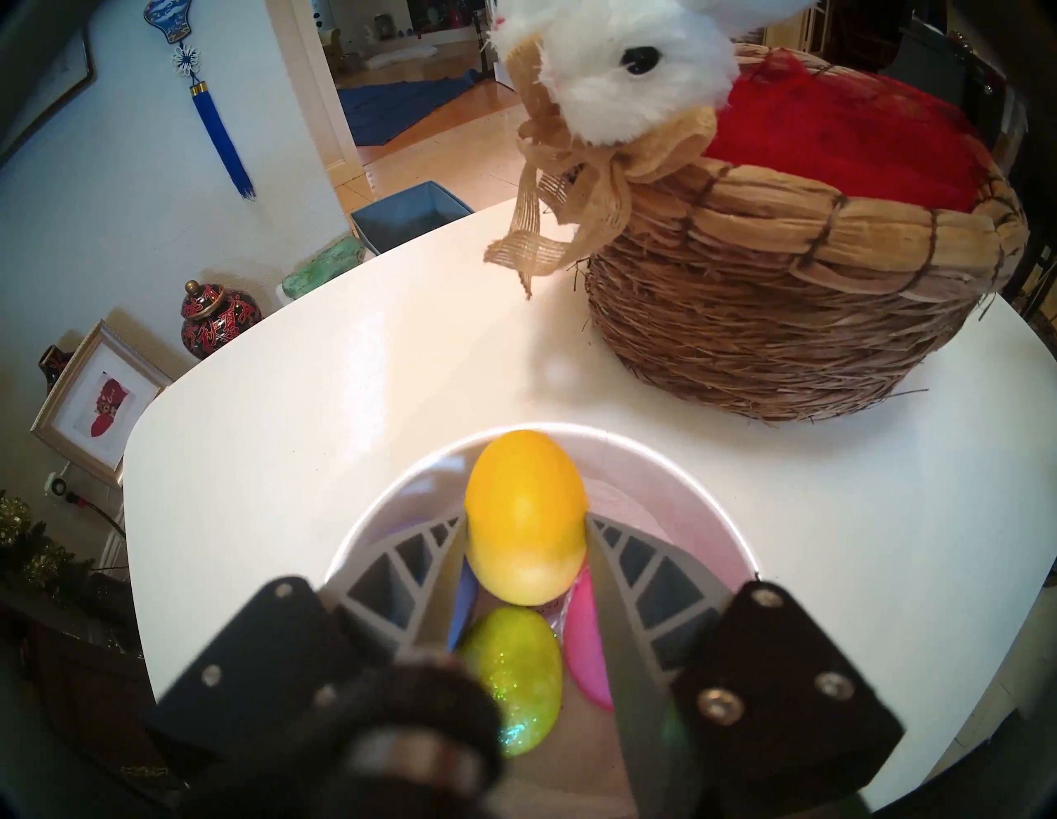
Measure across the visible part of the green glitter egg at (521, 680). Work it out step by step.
Physical span: about 3.7 cm
Opposite edges: (490, 612), (547, 734)
Span in pixels = sqrt((547 - 490)^2 + (734 - 612)^2) = 135 px
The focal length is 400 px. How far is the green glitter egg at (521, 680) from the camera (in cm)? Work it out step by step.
Distance from the camera = focal length * physical span / span in pixels = 400 * 3.7 / 135 = 11.0 cm
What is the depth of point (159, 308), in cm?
94.9
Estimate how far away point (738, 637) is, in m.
0.063
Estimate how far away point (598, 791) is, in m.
0.101
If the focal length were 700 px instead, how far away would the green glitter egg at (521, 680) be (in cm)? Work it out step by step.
Distance from the camera = focal length * physical span / span in pixels = 700 * 3.7 / 135 = 19.2 cm
